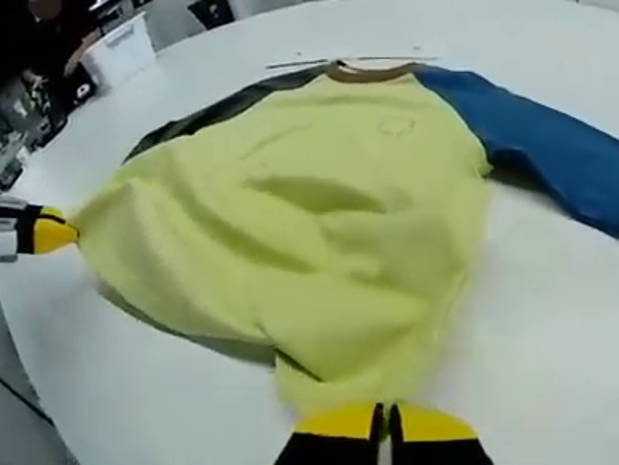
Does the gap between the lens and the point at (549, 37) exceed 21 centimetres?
Yes
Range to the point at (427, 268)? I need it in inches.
Roughly 6.1 inches
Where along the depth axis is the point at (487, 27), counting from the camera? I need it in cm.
Roughly 44.1 centimetres
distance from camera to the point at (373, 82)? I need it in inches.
Roughly 13.8 inches
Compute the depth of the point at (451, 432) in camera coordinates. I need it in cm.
Roughly 7.7 centimetres
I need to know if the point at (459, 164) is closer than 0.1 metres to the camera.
No
